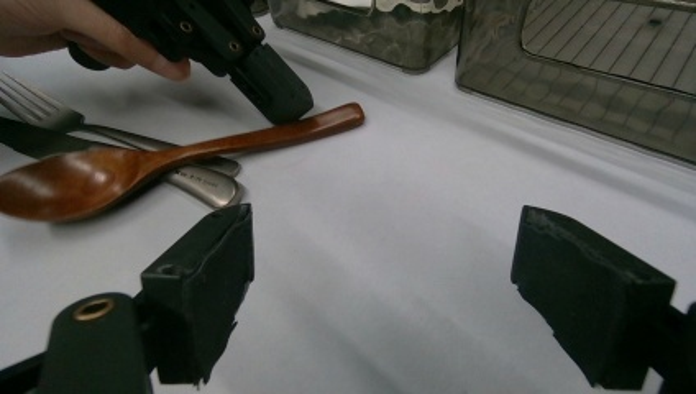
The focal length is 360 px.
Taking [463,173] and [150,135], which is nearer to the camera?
[463,173]

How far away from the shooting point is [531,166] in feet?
0.544

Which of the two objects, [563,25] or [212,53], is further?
[563,25]

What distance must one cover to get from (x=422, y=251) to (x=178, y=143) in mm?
155

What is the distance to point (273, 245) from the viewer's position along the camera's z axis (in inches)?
6.12

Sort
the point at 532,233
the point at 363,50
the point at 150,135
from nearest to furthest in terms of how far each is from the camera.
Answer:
the point at 532,233 < the point at 150,135 < the point at 363,50

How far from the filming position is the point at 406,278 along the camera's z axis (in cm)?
13.8

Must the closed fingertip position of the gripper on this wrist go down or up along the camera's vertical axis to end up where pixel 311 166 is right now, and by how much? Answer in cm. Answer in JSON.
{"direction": "up", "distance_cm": 2.4}

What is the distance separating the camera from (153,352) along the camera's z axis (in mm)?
68

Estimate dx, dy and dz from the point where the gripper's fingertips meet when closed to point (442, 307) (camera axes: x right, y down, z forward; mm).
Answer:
(26, 32, 17)

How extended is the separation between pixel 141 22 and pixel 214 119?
0.225 ft

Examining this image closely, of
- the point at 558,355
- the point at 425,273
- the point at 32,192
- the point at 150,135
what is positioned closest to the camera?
the point at 558,355

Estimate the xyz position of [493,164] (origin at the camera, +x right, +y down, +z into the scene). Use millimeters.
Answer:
(70, -16, 169)

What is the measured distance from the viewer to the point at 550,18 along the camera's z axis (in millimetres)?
248

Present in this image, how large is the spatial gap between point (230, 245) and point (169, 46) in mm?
134

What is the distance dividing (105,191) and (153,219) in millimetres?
26

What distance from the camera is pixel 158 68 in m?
0.179

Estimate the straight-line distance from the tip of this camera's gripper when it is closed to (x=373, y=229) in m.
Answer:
0.043

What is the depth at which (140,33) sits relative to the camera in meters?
0.164

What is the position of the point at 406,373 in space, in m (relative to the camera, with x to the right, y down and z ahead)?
(0.020, 0.058, 0.117)

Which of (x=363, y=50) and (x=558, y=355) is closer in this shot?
(x=558, y=355)

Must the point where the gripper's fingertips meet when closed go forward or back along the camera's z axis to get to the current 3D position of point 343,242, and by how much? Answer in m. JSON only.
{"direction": "forward", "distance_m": 0.040}

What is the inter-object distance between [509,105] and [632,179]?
0.069 metres

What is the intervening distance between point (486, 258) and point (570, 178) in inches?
2.34

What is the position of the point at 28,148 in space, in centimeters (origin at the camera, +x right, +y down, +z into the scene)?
(-19.7, -3.1, 21.9)

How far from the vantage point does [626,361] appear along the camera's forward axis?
61 millimetres

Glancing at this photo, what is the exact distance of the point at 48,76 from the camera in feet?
0.932
